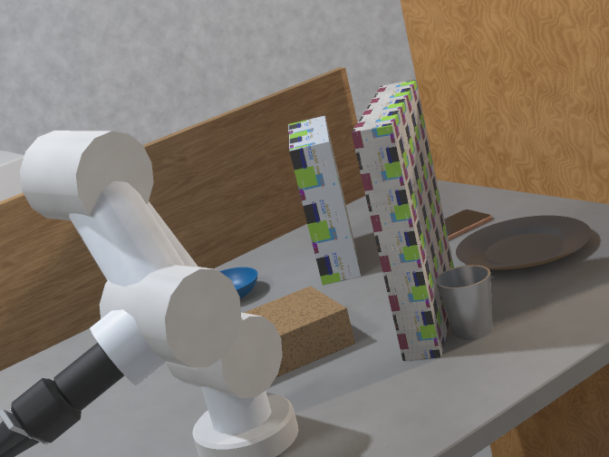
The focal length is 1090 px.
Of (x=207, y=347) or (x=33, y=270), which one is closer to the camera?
(x=207, y=347)

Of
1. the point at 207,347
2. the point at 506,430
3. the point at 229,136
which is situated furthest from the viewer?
the point at 229,136

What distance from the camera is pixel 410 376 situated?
138.0 centimetres

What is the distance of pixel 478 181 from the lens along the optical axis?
2123mm

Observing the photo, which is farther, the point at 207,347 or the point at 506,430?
the point at 506,430

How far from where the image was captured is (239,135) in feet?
6.797

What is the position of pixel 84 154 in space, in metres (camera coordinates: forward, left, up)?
(1.059, 0.215, 0.072)

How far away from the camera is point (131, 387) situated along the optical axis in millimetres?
1537

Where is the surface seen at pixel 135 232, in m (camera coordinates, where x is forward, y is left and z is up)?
(1.061, 0.165, -0.004)

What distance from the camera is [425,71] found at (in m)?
2.122

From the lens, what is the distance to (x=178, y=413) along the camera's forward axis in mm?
1429

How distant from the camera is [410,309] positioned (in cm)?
139.3

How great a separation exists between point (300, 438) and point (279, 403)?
5.0 cm

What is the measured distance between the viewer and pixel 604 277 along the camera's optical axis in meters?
1.522

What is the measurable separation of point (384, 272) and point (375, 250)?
0.436 m

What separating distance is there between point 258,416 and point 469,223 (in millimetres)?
667

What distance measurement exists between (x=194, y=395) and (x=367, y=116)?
1.452 ft

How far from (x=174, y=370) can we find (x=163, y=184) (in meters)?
0.757

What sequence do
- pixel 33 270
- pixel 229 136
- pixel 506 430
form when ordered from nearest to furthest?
1. pixel 506 430
2. pixel 33 270
3. pixel 229 136

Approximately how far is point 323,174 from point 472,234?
267 mm

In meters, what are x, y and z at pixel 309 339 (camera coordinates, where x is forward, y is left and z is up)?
(1.472, -0.007, -0.150)

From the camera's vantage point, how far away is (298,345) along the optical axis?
1.467m
